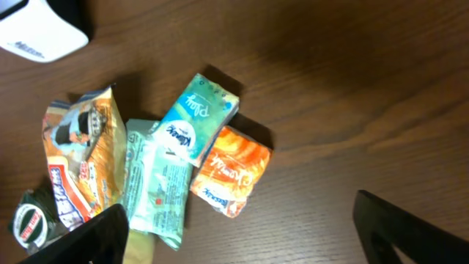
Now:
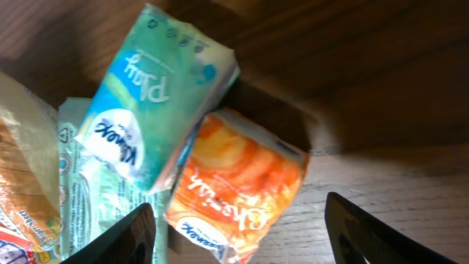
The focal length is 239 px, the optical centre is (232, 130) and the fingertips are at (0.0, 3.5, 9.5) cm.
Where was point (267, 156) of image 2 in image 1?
[253, 144]
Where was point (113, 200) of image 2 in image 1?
[159, 178]
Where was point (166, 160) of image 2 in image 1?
[205, 144]
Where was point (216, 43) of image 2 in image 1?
[231, 93]
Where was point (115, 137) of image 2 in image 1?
[176, 134]
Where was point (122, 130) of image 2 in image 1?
[180, 131]
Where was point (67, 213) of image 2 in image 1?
[127, 185]
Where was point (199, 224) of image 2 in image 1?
[214, 187]
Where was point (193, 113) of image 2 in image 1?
[220, 123]
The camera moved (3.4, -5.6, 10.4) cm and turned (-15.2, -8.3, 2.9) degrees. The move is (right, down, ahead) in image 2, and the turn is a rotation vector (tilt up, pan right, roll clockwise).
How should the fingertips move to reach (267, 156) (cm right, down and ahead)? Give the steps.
Match in image 1: (253, 144)
Lens distortion: small
Without the rotation = (253, 144) rotated by (15.2, 8.3, -2.9) degrees = (289, 77)
Parallax in y = 77 - 156 = -79 px
Pixels from centre = 77 - 130 = -53 px
Depth = (focal length × move down - pixels from centre × move ahead) / parallax = (239 × (-5.6) - (-53) × 10.4) / (-79) = (-1338.4 - (-551.2)) / (-79) = -787.2 / (-79) = 10.0 cm
Right of the camera = (x - centre x) × depth / focal length = (267 - 232) × 10.0 / 239 = 1.5 cm
Down from the camera = (y - centre y) × depth / focal length = (156 - 130) × 10.0 / 239 = 1.1 cm
From the fingertips = (right, down, depth) - fingertips = (1.5, 1.1, 10.0) - (0.0, 3.5, 9.5) = (1.5, -2.4, 0.5) cm
Would closing now pinch that exact spot? no
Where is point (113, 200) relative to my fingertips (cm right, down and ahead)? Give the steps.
Match in image 1: (159, 178)
Lens distortion: small
Without the rotation = (159, 178) rotated by (15.2, 8.3, -2.9) degrees = (197, 116)
Parallax in x = 197 - 113 = 84 px
Pixels from centre = 197 - 232 = -35 px
Depth = (focal length × move right - pixels from centre × move ahead) / parallax = (239 × 3.4 - (-35) × 10.4) / 84 = (812.6 - (-364)) / 84 = 1176.6 / 84 = 14.0 cm
Right of the camera = (x - centre x) × depth / focal length = (113 - 232) × 14.0 / 239 = -7.0 cm
Down from the camera = (y - centre y) × depth / focal length = (200 - 130) × 14.0 / 239 = 4.1 cm
From the fingertips = (right, down, depth) - fingertips = (-7.0, 4.1, 14.0) - (0.0, 3.5, 9.5) = (-7.0, 0.6, 4.5) cm
Would closing now pinch that exact spot? no
